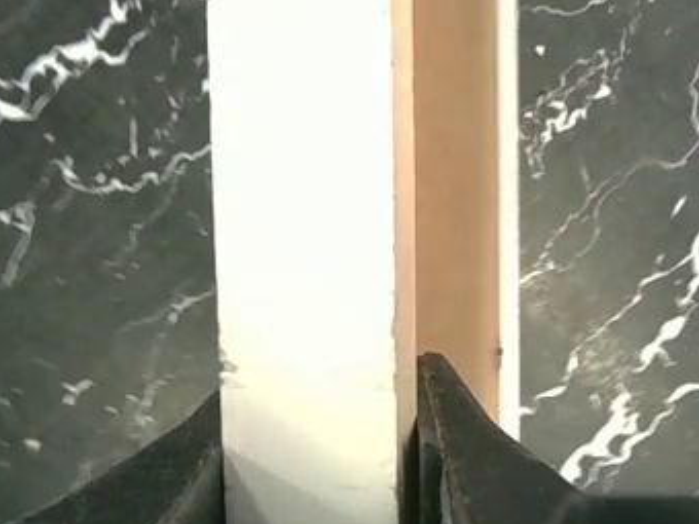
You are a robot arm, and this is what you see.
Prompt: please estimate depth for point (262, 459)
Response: 11.0 cm

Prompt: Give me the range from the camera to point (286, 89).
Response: 10.6 cm

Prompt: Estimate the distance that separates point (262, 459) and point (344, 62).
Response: 4.9 cm

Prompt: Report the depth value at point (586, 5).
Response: 43.0 cm

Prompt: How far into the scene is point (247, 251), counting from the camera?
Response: 10.8 cm

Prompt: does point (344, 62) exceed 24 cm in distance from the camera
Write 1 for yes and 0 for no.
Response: 0

